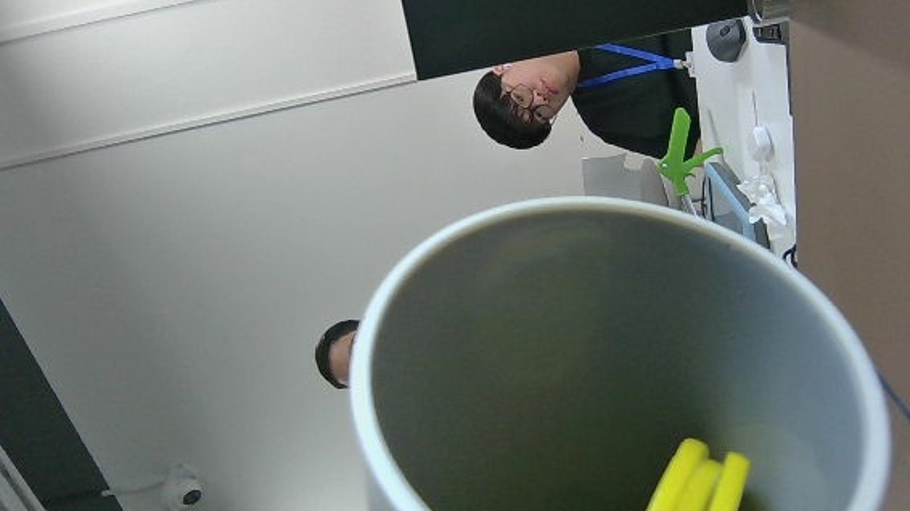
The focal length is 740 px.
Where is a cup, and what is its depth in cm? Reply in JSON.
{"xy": [544, 347], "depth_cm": 16.2}
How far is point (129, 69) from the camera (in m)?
2.617
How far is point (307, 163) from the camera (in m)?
2.771
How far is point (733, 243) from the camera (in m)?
0.146
